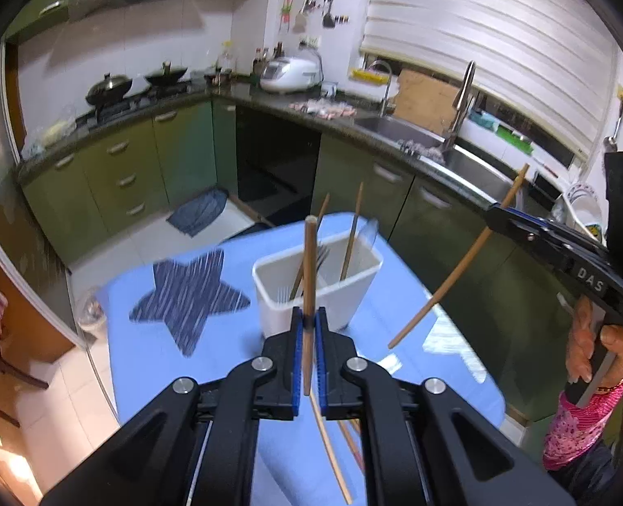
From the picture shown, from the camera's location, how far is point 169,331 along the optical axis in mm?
347

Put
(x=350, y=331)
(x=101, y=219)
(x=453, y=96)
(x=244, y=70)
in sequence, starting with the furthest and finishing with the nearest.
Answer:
1. (x=244, y=70)
2. (x=101, y=219)
3. (x=453, y=96)
4. (x=350, y=331)

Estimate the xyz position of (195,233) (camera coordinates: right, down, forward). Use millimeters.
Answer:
(-755, -130, 1510)

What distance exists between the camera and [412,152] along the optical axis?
0.756 meters

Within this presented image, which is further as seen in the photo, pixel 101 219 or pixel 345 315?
pixel 101 219

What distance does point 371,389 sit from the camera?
0.066 m

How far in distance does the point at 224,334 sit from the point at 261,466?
210 millimetres

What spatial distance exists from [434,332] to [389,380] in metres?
0.406

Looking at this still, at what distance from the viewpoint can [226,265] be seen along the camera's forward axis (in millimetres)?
458

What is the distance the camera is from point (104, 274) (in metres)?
1.161

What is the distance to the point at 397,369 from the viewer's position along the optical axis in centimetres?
35.4

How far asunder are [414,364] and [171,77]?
1777 mm

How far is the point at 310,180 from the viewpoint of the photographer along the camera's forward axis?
109.1cm

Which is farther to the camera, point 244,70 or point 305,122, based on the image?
point 244,70

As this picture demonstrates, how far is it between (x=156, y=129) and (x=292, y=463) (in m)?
1.572

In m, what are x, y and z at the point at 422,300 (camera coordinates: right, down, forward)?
(0.218, 0.092, 0.455)

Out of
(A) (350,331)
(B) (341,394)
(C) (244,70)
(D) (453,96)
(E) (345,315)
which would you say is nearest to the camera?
(B) (341,394)

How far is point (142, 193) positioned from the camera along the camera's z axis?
50.97 inches

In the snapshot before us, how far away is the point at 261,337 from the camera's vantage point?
0.370 metres

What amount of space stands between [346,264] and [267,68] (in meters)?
1.351

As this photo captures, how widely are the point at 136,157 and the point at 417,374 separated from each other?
5.229 feet

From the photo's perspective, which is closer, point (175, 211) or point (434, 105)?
point (434, 105)

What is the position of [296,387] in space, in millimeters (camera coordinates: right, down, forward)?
(-5, 44, 74)
